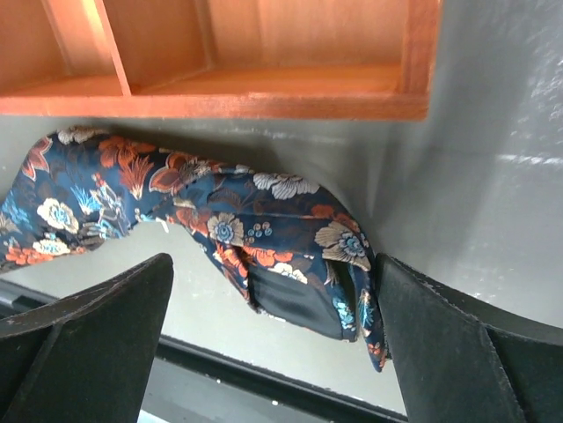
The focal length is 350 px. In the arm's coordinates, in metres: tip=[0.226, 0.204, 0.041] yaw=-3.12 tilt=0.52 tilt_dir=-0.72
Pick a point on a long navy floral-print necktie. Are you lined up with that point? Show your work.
Long navy floral-print necktie: at (274, 231)
Spot straight below the gripper: (297, 225)
Gap right in the image ≈ -0.001 m
Gap up in the image ≈ 0.014 m
Image right, in the arm's axes = (cos(yaw), sin(yaw)) = (cos(-3.12), sin(-3.12)) = (-1.000, -0.022)
Image up, in the arm's axes = (-sin(yaw), cos(yaw)) = (0.022, -1.000)
Move = gap right · image right + gap up · image up = -0.001 · (-1.000, -0.022) + 0.014 · (0.022, -1.000) = (0.001, -0.014) m
Goal = tip + move = (0.226, 0.204) + (0.001, -0.014) = (0.227, 0.190) m
Distance to move = √(0.001² + (-0.014)²) = 0.014 m
Lined up (within 0.02 m)? 0.014 < 0.02, so yes
